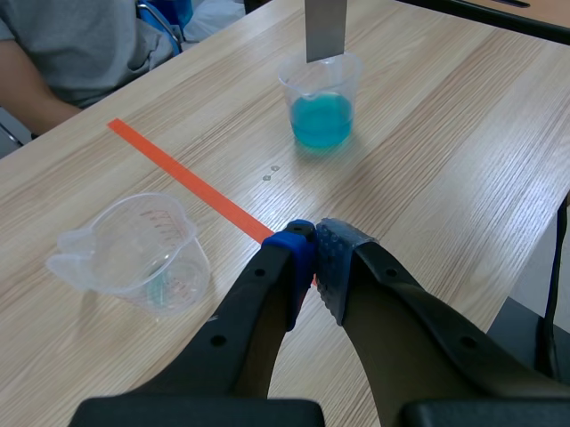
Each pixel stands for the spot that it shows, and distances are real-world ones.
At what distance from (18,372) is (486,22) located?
0.824m

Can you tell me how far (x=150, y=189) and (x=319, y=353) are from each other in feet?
0.909

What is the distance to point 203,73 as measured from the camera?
56.4 cm

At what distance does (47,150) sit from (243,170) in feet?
0.949

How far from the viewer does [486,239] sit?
348mm

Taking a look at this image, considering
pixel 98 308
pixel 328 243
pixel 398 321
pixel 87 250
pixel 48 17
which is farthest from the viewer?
pixel 48 17

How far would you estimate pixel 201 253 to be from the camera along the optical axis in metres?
0.319

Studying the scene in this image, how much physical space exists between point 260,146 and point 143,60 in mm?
537

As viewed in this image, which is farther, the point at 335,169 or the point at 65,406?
the point at 335,169

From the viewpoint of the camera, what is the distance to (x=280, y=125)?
47.2 centimetres

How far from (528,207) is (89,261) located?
42.7 centimetres

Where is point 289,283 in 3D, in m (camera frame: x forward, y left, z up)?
(0.085, 0.000, -0.015)

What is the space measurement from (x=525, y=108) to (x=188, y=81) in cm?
48.5

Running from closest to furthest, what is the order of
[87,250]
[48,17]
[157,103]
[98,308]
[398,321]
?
[398,321] → [87,250] → [98,308] → [157,103] → [48,17]

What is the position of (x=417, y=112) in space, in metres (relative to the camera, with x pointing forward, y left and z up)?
(0.465, -0.173, 0.145)

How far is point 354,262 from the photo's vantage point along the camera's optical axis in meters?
0.084

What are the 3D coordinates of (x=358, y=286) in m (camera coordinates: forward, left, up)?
(0.082, -0.017, -0.016)

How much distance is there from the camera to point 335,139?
1.384 feet

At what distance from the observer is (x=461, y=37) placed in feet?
1.832

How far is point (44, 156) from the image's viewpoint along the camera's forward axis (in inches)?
18.86

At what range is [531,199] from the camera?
1.218 ft

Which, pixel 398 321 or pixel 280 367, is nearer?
pixel 398 321

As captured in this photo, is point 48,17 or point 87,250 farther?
point 48,17
